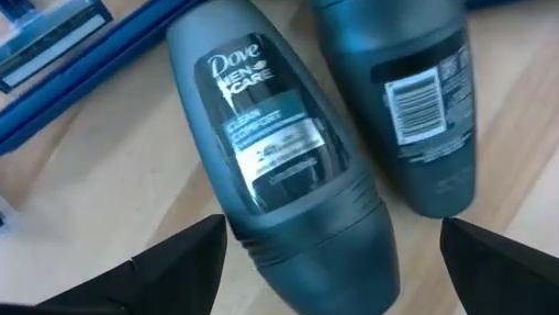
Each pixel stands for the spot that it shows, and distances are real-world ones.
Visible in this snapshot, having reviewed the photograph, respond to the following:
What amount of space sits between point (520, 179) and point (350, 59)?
0.352ft

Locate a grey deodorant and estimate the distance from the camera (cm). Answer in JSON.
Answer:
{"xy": [279, 166], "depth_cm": 10.0}

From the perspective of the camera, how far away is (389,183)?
0.484ft

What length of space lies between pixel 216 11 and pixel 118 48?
0.038 m

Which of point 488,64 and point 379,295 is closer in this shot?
point 379,295

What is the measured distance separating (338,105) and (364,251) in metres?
0.060

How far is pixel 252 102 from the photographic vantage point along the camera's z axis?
102 mm

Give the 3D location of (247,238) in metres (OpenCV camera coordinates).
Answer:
(-0.009, 0.024, 0.106)

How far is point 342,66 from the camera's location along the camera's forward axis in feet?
0.372

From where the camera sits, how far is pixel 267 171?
3.96 inches

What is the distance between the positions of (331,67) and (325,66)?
0.022 metres

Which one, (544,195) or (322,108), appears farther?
(544,195)

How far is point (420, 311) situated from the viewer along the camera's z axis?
0.508ft

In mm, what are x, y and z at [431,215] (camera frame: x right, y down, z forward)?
(58, 22, 132)

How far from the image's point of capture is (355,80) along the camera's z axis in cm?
11.3

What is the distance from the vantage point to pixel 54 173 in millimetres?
134

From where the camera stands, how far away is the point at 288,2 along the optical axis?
5.38 inches
